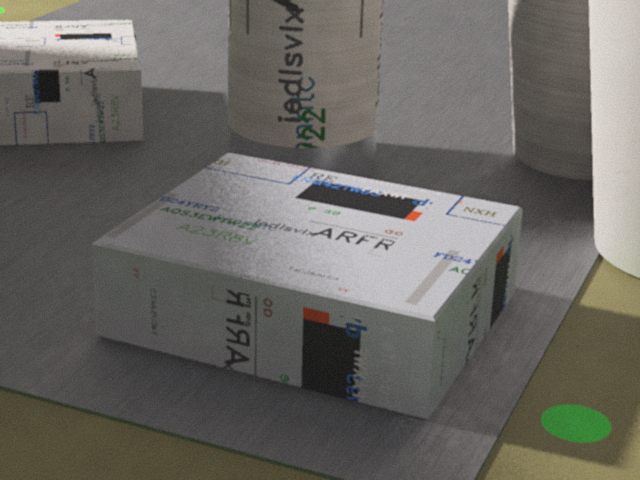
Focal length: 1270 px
how far the box at x=311, y=279 from the surface at x=343, y=15 0.135 metres.
Which is more close to camera, the surface at x=343, y=15 or the box at x=311, y=279? The box at x=311, y=279.
Depth-wise, the surface at x=469, y=263 or the surface at x=595, y=59: which comes first? The surface at x=469, y=263.
